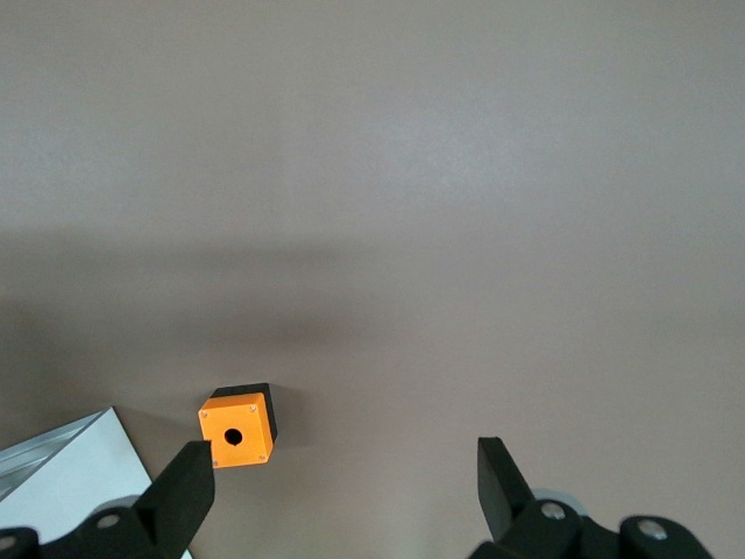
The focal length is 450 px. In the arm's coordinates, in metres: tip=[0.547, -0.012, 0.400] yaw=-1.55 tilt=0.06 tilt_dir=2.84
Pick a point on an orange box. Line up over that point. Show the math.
Orange box: at (236, 418)
Spot straight below the gripper: (370, 271)
Error right in the picture ≈ -0.159 m
Error up in the picture ≈ -0.165 m
Picture right, in the arm's axes = (cos(yaw), sin(yaw)) = (cos(-1.55), sin(-1.55)) = (0.021, -1.000)
Picture up, in the arm's axes = (-sin(yaw), cos(yaw)) = (1.000, 0.021)
Move = error right · picture right + error up · picture up = -0.159 · (0.021, -1.000) + (-0.165) · (1.000, 0.021) = (-0.168, 0.156) m
New position = tip + move = (0.547, -0.012) + (-0.168, 0.156) = (0.379, 0.144) m
Distance to move = √((-0.168)² + 0.156²) = 0.229 m
Already lined up (within 0.02 m)? 0.229 ≥ 0.02, so no
